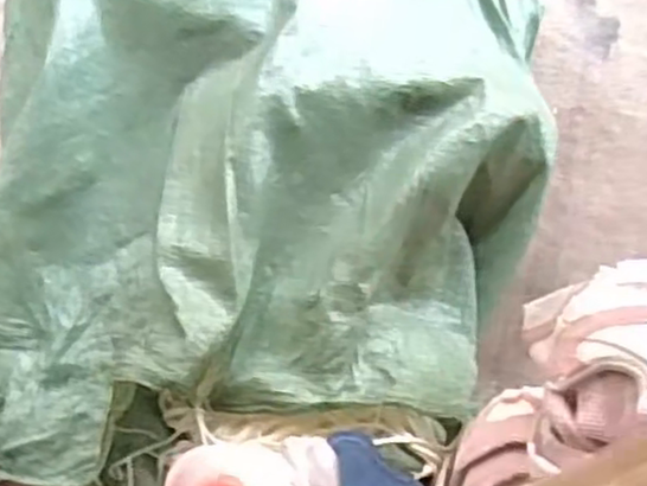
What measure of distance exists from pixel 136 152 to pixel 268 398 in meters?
0.358

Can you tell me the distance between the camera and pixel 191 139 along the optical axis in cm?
96.9

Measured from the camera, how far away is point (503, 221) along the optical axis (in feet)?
3.239

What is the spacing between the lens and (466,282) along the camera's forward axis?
99.5cm

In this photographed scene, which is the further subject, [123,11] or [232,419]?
[123,11]

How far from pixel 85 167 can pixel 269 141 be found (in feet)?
0.781

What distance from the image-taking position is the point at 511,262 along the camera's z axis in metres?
0.998

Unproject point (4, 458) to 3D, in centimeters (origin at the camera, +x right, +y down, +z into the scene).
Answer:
(-35.7, 24.0, 91.2)

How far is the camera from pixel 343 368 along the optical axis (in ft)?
2.911

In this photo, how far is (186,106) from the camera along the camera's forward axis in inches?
39.69

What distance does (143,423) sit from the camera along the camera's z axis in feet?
3.057

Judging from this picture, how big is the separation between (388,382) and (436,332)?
0.101 meters

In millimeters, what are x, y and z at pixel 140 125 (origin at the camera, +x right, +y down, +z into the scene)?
(-222, -141, 1022)

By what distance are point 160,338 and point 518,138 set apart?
1.472 feet

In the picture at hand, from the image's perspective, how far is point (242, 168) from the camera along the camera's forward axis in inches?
36.19

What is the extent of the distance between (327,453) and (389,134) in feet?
1.300

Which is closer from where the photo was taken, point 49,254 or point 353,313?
point 353,313

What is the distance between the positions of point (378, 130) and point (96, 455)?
47.4 centimetres

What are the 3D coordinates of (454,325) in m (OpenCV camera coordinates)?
(0.150, 0.096, 0.969)

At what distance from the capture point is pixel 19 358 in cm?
96.0
